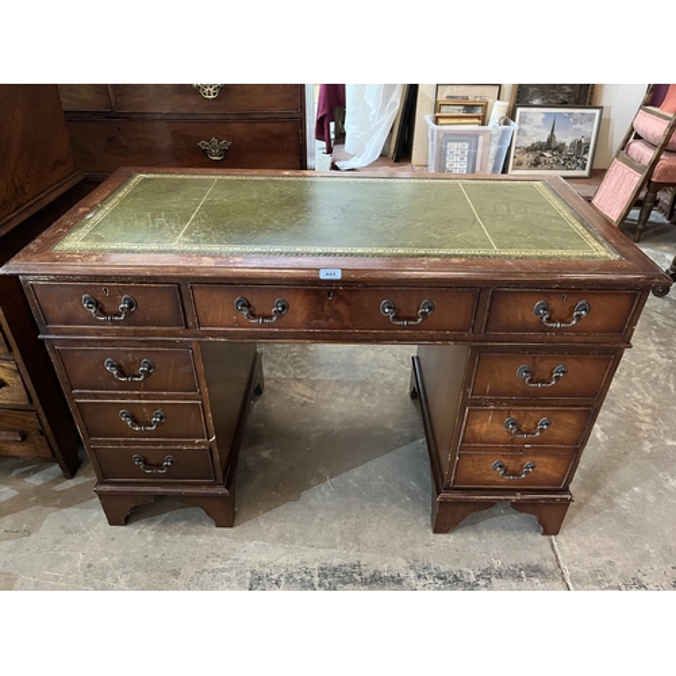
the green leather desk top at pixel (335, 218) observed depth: 1.51 metres
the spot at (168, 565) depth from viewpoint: 1.60 metres
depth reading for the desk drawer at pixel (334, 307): 1.41 metres
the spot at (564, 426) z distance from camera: 1.53 metres
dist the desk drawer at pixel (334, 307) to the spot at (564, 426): 0.56 metres
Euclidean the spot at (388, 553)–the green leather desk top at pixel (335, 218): 0.76 metres
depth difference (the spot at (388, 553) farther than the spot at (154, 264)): 0.26 metres
